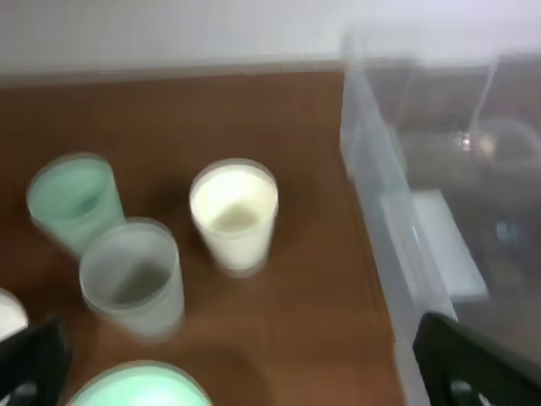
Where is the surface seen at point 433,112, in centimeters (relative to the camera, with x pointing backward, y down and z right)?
(-47.3, -11.4, 20.3)

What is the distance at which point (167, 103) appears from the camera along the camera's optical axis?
1.761ft

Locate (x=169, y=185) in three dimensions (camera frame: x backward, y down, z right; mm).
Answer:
(-436, -21, -123)

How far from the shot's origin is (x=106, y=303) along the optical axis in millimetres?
296

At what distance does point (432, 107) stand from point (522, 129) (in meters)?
0.13

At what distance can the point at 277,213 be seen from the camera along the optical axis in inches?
16.18

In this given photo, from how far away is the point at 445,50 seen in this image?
418 mm

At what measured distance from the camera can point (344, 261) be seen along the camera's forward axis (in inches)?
14.77

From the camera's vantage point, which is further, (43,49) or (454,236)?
(43,49)

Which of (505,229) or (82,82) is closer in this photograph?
(505,229)

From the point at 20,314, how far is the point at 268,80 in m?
0.45

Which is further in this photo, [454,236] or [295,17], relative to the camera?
[295,17]

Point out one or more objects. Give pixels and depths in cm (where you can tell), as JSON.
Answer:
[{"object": "mint-green cup", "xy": [138, 387], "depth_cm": 26.7}, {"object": "container wall", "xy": [380, 169]}]

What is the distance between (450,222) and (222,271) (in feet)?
0.81

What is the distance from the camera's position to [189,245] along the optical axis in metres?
0.38

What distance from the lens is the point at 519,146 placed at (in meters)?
0.47

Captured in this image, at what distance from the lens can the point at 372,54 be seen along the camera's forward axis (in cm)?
41.1

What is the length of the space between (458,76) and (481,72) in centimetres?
2.6
